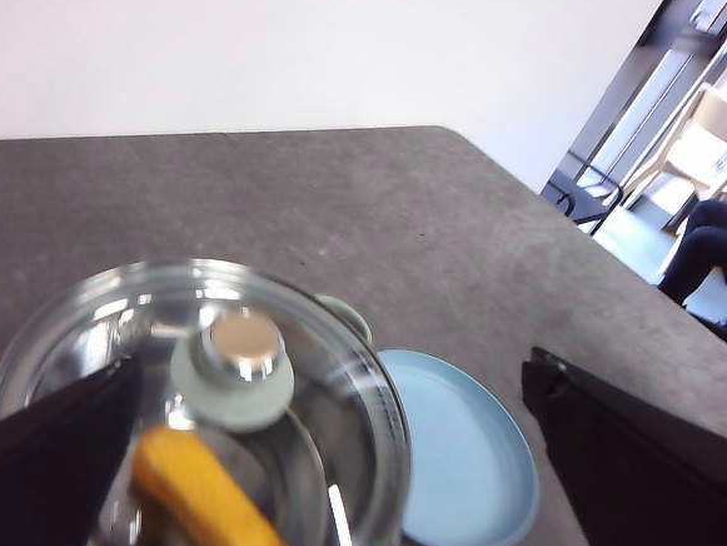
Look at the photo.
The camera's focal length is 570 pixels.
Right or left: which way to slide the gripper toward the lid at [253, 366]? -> left
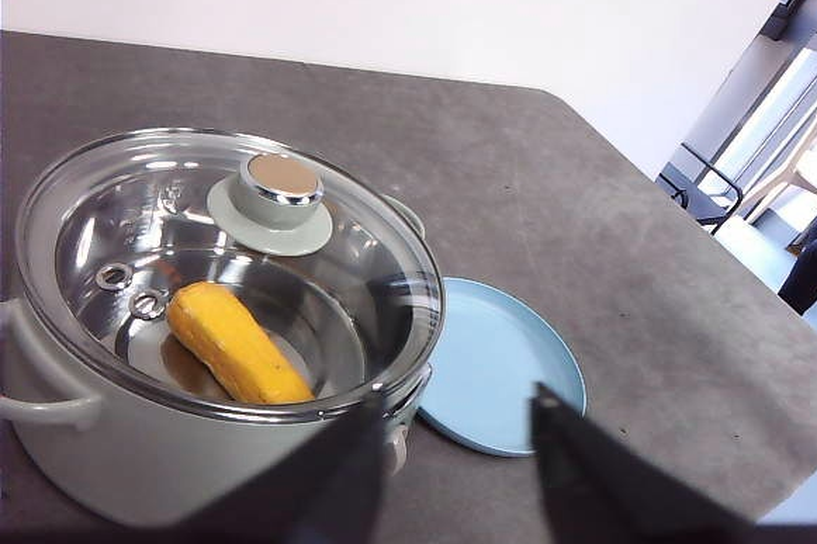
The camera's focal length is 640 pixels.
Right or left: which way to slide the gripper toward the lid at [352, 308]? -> left
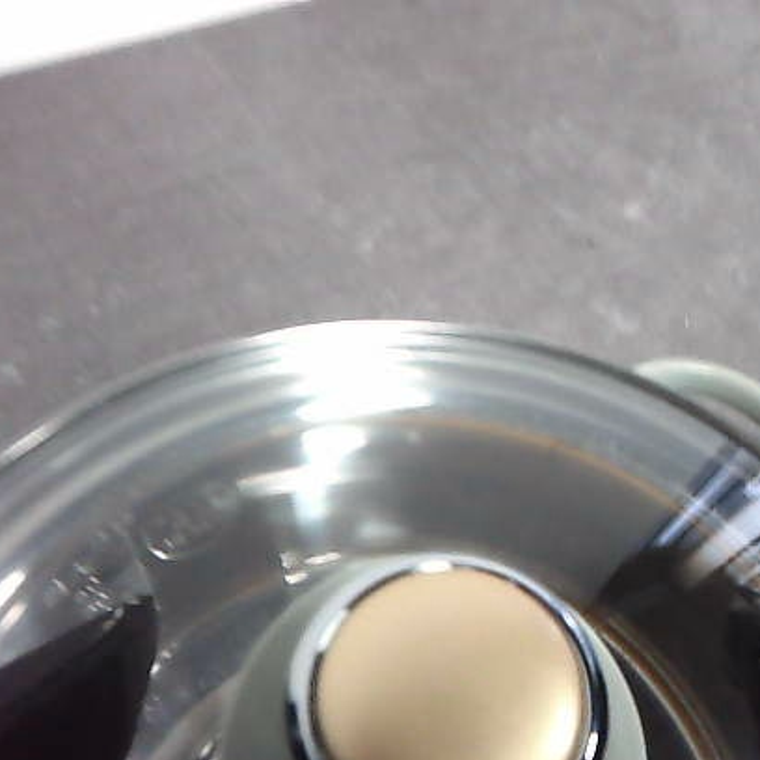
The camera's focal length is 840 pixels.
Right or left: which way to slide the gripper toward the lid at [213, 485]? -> left
